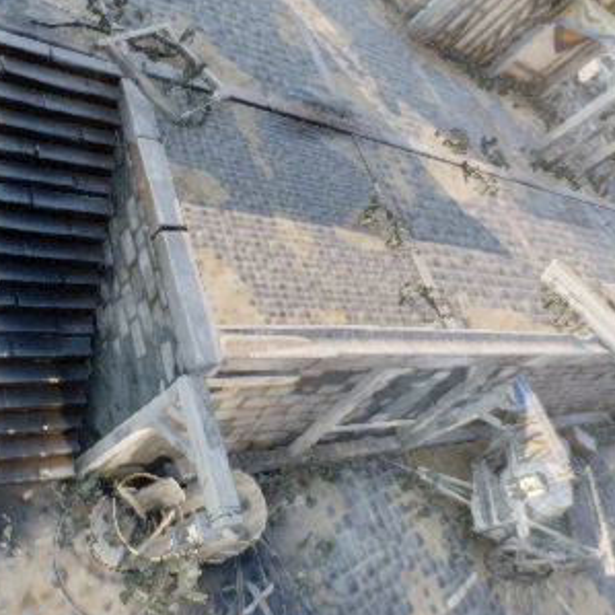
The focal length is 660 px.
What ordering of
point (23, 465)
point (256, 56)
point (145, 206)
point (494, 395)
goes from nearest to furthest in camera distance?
point (145, 206) → point (23, 465) → point (256, 56) → point (494, 395)

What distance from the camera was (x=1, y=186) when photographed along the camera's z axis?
7.38 meters

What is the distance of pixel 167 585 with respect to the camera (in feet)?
29.1

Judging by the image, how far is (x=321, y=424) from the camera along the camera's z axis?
34.7ft

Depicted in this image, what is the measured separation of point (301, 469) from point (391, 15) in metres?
11.8

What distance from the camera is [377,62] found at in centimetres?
1437

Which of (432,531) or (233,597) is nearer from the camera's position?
(233,597)

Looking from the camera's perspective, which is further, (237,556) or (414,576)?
(414,576)

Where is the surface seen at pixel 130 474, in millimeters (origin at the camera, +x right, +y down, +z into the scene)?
(-2479, 2237, 9178)

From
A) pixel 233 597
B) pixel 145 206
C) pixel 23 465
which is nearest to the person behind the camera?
pixel 145 206

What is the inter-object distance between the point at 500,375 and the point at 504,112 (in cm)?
874

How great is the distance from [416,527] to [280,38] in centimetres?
924

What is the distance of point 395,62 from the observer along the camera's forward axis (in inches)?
595

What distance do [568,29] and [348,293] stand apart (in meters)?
13.4

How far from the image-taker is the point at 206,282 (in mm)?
7463

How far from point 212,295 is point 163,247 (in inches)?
30.7

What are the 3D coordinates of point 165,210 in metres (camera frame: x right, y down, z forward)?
(-1.70, -1.15, 7.54)

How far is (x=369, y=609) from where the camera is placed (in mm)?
11219

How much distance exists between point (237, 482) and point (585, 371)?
881cm

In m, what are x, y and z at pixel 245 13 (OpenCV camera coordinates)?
(-1.15, -5.46, 11.52)

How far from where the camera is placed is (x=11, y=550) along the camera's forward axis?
7.85 meters

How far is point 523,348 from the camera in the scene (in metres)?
11.6

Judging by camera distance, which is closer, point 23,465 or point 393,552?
point 23,465
